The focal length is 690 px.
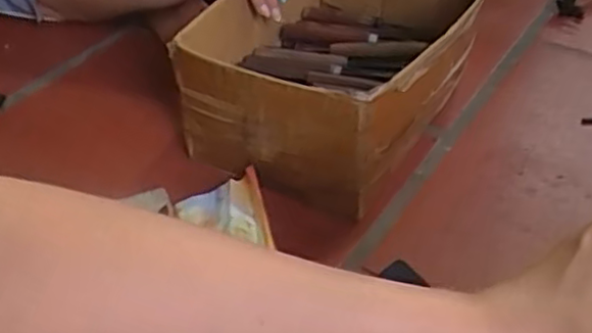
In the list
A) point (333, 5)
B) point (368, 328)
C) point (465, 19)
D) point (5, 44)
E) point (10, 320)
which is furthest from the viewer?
point (5, 44)

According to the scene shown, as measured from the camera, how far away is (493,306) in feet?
0.939

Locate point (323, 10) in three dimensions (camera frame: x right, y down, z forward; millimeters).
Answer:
(35, -203, 893)

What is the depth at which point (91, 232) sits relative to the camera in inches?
9.67

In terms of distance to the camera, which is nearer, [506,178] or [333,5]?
[506,178]

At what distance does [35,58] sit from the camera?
3.355 ft

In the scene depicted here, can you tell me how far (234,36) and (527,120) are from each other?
1.188ft

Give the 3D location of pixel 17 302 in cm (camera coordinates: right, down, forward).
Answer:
(-9.3, 4.5, 22.8)

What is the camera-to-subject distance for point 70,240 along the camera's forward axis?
0.790 feet

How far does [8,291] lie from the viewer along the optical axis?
0.745 feet

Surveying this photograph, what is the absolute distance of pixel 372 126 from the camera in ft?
2.042

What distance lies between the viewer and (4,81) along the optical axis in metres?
1.057

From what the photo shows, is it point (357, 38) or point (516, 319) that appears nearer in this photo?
point (516, 319)

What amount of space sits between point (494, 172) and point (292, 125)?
0.253 meters

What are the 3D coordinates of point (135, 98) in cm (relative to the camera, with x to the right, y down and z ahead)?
(-21.0, -8.8, 88.9)

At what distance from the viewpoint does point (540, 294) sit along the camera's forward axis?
0.929 ft

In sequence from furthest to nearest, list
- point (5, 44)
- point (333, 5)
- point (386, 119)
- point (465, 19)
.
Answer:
point (5, 44)
point (333, 5)
point (465, 19)
point (386, 119)

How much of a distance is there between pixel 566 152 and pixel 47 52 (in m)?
0.731

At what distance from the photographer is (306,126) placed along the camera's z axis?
25.64 inches

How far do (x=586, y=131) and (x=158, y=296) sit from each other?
2.243 ft

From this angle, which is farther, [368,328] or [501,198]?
[501,198]

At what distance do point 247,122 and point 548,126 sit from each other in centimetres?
37.4

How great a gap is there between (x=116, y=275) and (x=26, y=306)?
0.103 feet
